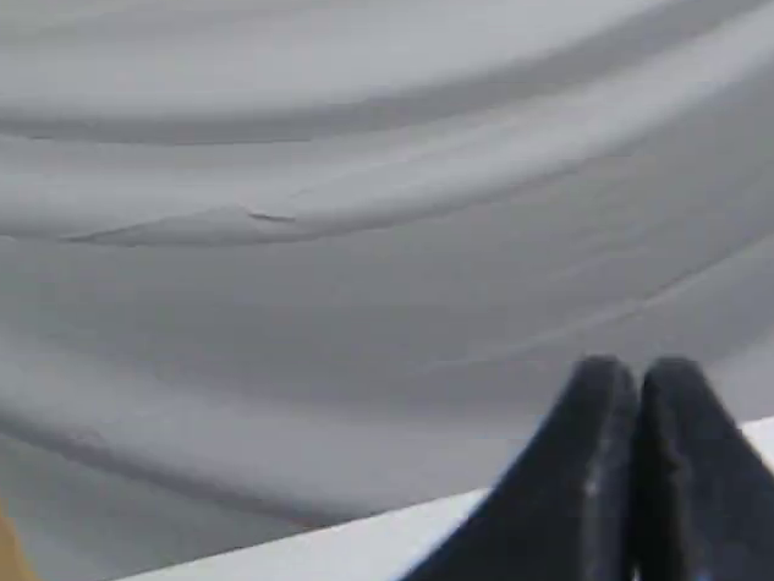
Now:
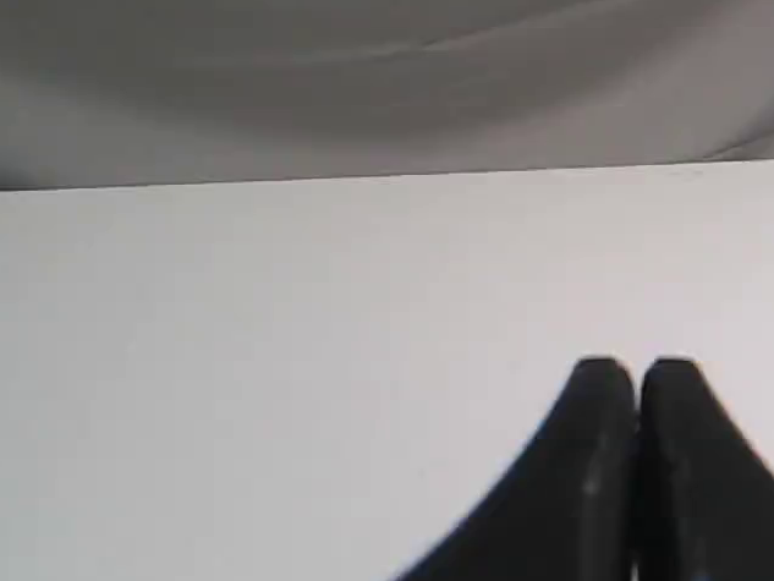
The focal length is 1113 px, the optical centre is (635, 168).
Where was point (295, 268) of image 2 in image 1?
hidden
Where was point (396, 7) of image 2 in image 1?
[613, 272]
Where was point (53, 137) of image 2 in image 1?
[334, 460]
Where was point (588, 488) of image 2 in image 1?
on the gripper
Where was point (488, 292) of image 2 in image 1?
hidden
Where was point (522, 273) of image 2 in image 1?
out of view
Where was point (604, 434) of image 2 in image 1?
on the gripper
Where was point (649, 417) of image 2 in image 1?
on the gripper
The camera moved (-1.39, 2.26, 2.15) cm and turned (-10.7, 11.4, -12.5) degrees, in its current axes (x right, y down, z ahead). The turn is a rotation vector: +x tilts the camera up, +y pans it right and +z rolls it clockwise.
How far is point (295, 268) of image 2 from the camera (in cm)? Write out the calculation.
In image 1: hidden, so can't triangulate
Depth ≈ 60.8 cm
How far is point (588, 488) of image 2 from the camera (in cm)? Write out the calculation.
In image 1: it moves with the camera, so can't triangulate
Depth ≈ 8.6 cm
